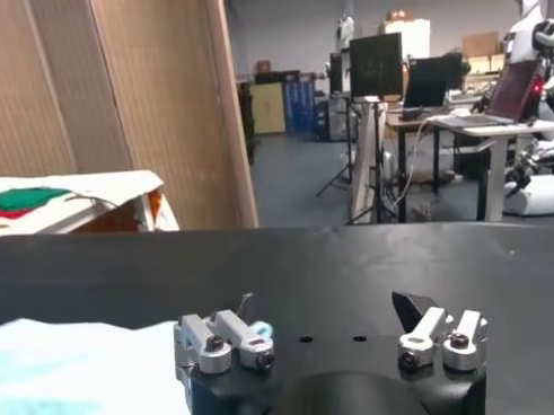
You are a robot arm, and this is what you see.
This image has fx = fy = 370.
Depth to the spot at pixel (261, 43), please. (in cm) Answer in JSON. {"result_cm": 679}
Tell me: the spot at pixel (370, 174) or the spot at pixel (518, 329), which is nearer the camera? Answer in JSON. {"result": "spot at pixel (518, 329)"}
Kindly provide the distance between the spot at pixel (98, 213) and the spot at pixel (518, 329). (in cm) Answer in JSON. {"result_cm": 106}
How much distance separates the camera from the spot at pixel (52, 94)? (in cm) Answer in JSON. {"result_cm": 211}
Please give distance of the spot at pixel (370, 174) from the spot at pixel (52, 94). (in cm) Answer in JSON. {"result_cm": 193}
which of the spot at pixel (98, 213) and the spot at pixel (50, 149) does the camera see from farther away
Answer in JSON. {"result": "spot at pixel (50, 149)"}
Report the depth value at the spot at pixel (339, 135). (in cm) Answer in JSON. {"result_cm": 599}
